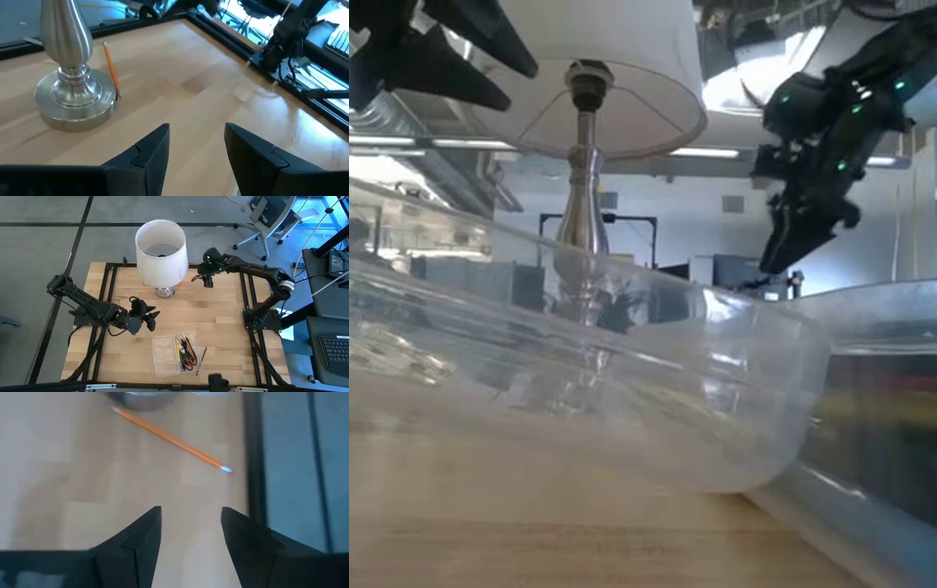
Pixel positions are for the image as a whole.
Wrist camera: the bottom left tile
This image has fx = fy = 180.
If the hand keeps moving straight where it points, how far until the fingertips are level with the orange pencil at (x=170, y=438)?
About 6.2 inches.

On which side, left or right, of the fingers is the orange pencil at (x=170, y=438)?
Left.

